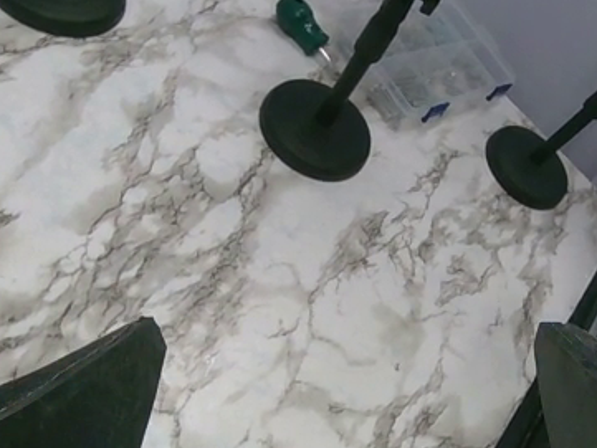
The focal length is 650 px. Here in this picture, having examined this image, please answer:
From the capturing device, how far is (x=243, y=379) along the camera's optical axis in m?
0.466

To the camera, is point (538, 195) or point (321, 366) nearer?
point (321, 366)

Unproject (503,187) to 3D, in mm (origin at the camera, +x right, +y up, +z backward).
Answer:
(226, 40, -696)

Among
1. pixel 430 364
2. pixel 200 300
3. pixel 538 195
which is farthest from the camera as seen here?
pixel 538 195

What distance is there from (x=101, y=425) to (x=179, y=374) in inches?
13.47

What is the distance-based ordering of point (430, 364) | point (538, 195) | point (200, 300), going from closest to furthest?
point (200, 300) < point (430, 364) < point (538, 195)

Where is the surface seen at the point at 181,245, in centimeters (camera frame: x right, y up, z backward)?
(-8.7, -1.7, -50.4)

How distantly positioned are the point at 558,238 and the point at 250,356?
0.395 m

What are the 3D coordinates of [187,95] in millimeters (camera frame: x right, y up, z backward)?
(-94, 111, -584)

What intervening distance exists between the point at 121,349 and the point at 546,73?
0.773m

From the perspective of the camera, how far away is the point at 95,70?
559 mm

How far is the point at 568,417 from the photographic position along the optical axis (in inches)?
4.67

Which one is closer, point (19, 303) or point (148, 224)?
point (19, 303)

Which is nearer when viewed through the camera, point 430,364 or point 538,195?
point 430,364

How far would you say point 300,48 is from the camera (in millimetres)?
677

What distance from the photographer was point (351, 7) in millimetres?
752

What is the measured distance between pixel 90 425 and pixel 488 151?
0.659 m

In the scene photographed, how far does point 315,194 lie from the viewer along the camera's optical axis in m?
0.583

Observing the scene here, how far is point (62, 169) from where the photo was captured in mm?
499

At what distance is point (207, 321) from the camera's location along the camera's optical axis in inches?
18.87

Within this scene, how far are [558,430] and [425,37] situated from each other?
67.4 cm

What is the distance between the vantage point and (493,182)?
0.693 metres

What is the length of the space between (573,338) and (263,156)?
476 mm
